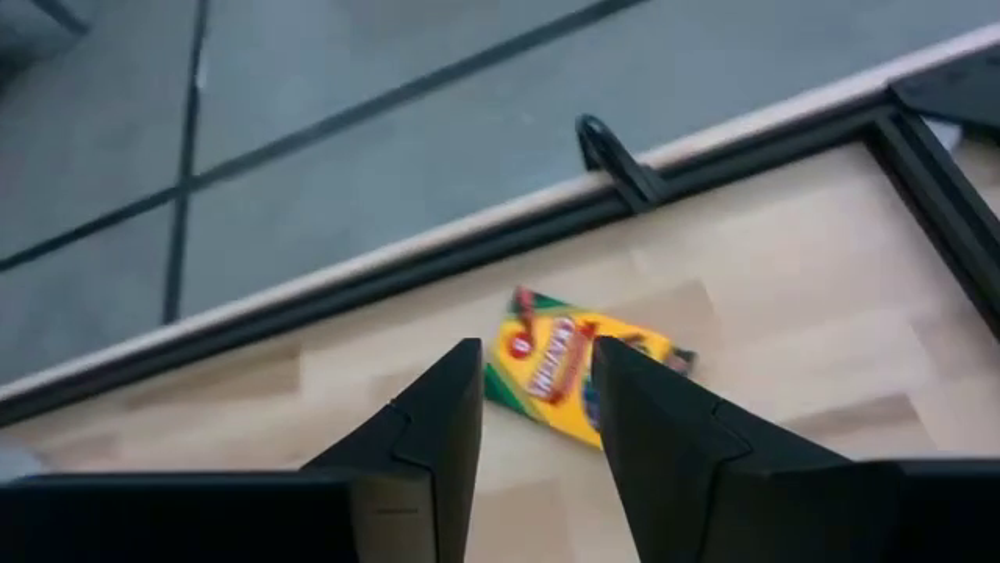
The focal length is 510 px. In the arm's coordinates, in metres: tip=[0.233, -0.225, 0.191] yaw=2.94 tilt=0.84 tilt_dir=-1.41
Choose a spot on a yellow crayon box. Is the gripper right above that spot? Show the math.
Yellow crayon box: at (539, 383)
Going straight down, the gripper lands at: (652, 449)
Error right in the image ≈ -0.058 m
Error up in the image ≈ 0.038 m
Image right, in the arm's axes = (cos(yaw), sin(yaw)) = (cos(2.94), sin(2.94)) = (-0.980, 0.200)
Image up, in the arm's axes = (-sin(yaw), cos(yaw)) = (-0.200, -0.980)
Move = error right * image right + error up * image up = -0.058 * (-0.980, 0.200) + 0.038 * (-0.200, -0.980) = (0.049, -0.049) m
Target = tip + move = (0.233, -0.225) + (0.049, -0.049) = (0.282, -0.274) m
Length of the move = sqrt(0.049^2 + (-0.049)^2) = 0.069 m
Lined up (within 0.02 m)? 0.069 >= 0.02, so no
